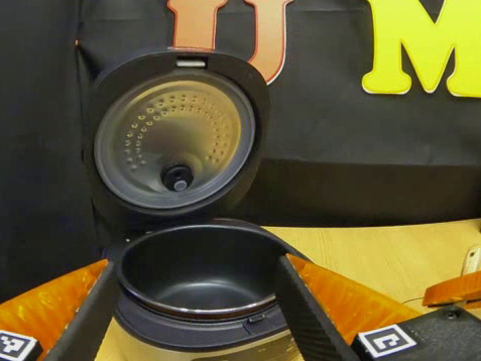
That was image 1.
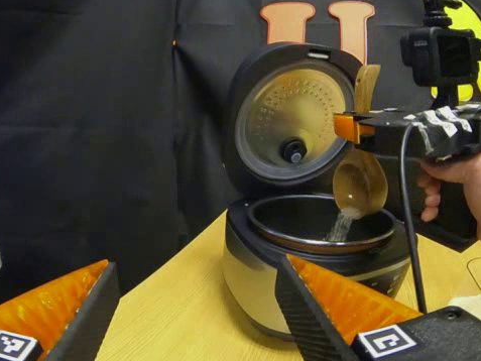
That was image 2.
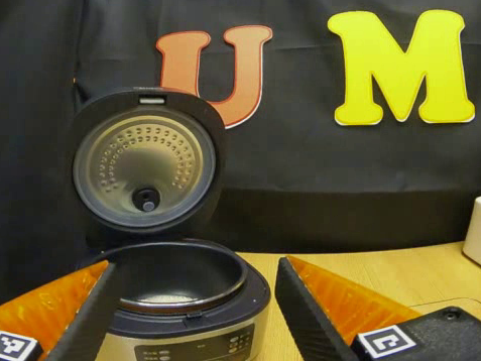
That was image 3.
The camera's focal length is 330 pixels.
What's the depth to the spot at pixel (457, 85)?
54.7 cm
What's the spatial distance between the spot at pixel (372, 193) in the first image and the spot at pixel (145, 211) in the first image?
49.5 cm
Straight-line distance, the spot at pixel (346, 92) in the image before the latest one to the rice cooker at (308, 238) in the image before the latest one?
23.6 cm
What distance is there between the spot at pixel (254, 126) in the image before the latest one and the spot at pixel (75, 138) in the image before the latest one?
56.5 cm
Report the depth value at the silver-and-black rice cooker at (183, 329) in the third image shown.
26.4 cm
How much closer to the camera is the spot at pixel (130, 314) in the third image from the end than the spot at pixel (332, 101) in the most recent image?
40.9 cm
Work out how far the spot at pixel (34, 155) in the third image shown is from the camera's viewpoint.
74.9 cm
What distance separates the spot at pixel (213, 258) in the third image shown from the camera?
43.1 cm
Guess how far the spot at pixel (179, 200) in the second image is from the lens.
100.5 cm
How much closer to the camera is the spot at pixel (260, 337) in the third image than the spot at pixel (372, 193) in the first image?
33.6 cm
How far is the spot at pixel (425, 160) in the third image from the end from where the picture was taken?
59.9 cm
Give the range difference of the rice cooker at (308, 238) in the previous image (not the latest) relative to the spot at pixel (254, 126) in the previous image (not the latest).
-9.9 cm
